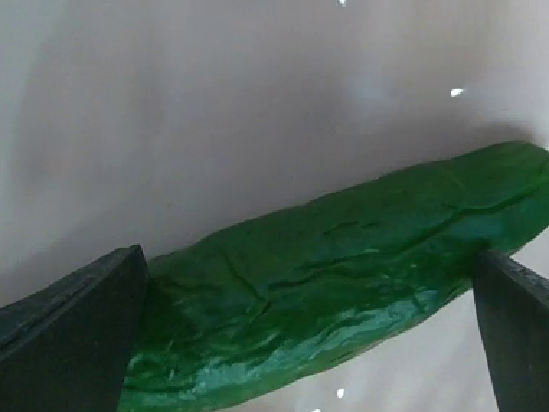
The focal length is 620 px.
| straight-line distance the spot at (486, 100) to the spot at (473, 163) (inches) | 0.8 |
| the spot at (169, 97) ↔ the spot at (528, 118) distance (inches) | 3.8 |
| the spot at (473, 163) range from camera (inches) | 6.0 |
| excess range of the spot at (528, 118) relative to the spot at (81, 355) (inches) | 1.9 |
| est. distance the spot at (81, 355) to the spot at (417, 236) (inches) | 3.0 |
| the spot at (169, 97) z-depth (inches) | 6.4 |
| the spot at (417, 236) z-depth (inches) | 5.6 |
